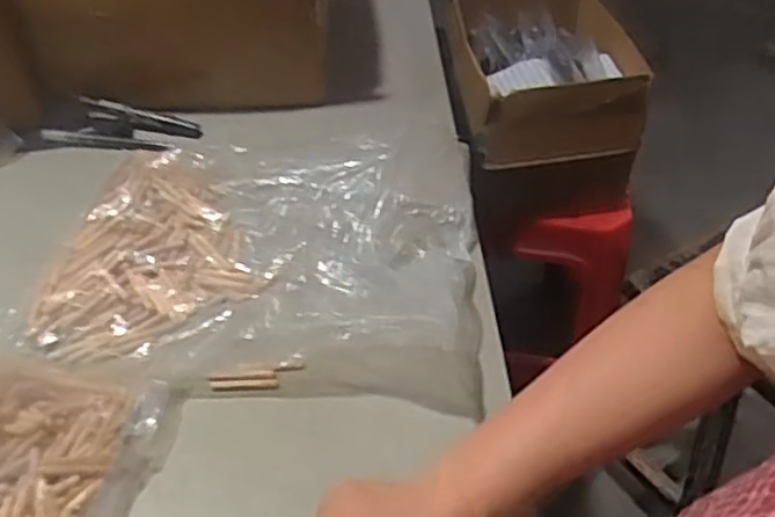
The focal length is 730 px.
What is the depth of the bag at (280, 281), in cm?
60.7
